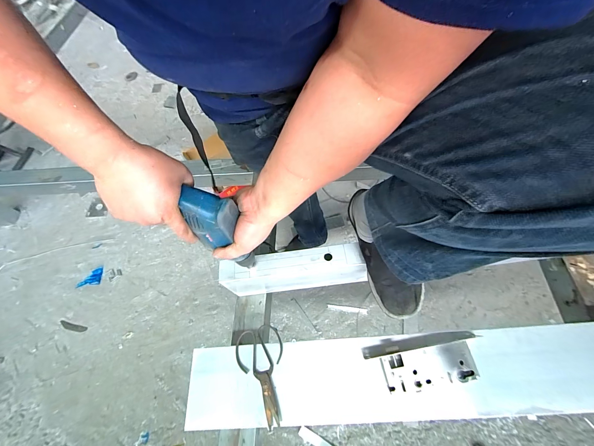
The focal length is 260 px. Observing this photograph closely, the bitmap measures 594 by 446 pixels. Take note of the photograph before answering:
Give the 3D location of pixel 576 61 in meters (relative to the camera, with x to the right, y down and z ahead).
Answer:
(0.142, -0.082, 0.133)

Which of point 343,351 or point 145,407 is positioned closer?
point 343,351

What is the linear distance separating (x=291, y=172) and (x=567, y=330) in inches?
27.71

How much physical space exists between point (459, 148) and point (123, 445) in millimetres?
1328

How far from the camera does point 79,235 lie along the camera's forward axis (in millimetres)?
1368

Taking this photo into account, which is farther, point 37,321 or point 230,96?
point 37,321

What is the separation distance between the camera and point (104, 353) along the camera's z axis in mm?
1065

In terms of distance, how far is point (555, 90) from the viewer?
0.137 meters

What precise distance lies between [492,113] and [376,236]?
0.919 ft

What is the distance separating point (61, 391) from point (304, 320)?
3.233ft

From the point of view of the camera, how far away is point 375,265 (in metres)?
0.489

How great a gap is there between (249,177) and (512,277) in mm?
1141

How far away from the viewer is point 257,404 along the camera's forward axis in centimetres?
52.7

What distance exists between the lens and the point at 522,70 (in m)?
0.149

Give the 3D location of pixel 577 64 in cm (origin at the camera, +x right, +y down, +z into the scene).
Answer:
(14.2, -8.1, 13.2)

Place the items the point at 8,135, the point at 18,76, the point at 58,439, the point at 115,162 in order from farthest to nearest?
the point at 8,135
the point at 58,439
the point at 115,162
the point at 18,76

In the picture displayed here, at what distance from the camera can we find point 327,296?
1.083 m

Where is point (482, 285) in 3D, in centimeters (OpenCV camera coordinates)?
(75.8, 25.5, 106.7)

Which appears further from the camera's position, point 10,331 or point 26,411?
point 10,331

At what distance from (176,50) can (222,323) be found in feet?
3.425

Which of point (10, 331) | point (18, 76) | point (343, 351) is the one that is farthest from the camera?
point (10, 331)

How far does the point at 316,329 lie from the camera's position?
102.8 cm

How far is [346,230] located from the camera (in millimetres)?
1208
